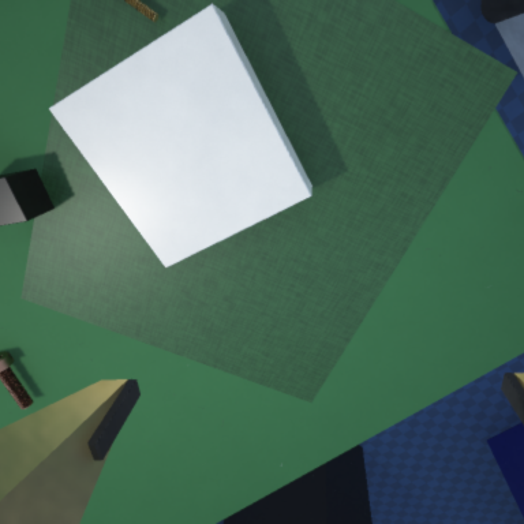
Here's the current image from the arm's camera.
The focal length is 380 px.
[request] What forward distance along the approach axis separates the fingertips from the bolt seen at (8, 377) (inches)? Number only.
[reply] 8.4
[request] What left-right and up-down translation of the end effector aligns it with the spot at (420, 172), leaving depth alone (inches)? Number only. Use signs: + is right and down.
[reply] 3.2, -0.5
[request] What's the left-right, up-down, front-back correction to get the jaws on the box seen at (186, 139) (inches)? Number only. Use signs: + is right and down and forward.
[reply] -3.5, -1.6, 7.5
